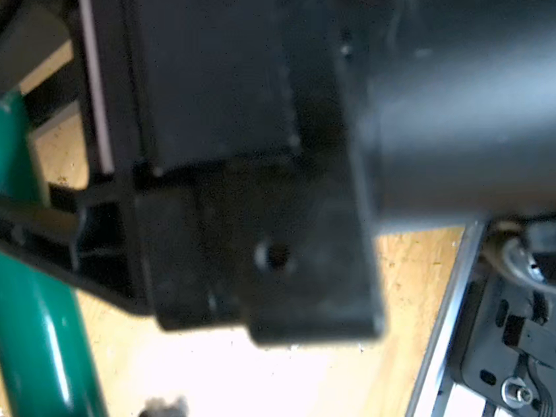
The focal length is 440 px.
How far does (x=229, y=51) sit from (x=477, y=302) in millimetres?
277

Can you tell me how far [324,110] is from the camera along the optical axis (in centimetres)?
6.8

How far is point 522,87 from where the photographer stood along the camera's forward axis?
7.5 cm

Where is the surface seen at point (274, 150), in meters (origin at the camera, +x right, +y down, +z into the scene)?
(-0.001, -0.008, 0.067)

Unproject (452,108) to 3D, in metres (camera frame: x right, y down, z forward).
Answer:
(0.024, -0.014, 0.076)

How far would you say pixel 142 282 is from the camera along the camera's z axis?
7.5 centimetres

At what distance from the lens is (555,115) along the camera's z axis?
0.251 feet

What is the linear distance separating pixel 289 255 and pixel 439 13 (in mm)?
41

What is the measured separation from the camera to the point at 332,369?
0.28m

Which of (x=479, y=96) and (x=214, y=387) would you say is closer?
(x=479, y=96)

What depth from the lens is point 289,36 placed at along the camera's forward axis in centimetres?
6.7

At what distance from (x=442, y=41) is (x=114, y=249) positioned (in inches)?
2.51

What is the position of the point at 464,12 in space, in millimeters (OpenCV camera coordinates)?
(26, -27, 74)

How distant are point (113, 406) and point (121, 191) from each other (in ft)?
0.60

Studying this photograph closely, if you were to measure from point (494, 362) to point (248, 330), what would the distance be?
27.0 cm

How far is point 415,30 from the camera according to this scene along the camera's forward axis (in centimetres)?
7.4

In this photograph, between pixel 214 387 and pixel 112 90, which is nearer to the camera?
pixel 112 90

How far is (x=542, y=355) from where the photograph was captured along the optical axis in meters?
0.31

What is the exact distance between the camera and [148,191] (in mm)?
72
